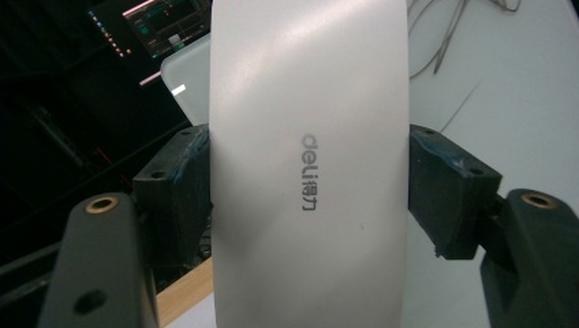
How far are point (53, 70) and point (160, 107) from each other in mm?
492

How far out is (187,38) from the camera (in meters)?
1.284

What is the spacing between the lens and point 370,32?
0.330ft

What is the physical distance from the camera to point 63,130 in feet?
4.736

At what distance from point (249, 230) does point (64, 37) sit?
177.1 cm

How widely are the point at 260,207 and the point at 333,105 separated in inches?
1.69

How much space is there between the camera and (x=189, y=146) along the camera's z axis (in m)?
0.091

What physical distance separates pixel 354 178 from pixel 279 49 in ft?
0.168

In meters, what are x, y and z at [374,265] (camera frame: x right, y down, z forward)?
(0.030, 0.036, 0.103)

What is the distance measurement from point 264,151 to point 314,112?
22 millimetres

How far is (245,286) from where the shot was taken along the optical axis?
106mm

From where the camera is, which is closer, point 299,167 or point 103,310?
point 103,310

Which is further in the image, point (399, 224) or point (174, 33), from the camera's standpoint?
point (174, 33)

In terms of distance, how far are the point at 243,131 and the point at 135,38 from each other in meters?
1.367

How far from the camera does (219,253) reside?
106 mm

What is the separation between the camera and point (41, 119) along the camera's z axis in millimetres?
1359

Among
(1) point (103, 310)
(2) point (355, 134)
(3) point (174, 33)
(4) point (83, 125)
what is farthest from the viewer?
(4) point (83, 125)

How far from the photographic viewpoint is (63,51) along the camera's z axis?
140.1cm

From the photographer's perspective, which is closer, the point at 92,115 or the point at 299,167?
the point at 299,167

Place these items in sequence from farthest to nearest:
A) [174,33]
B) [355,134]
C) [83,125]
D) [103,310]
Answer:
[83,125], [174,33], [355,134], [103,310]

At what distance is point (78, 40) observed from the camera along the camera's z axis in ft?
4.635

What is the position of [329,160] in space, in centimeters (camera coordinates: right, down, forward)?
(1.4, -0.1, 10.1)

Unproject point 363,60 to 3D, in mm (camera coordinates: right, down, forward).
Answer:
(26, -35, 101)
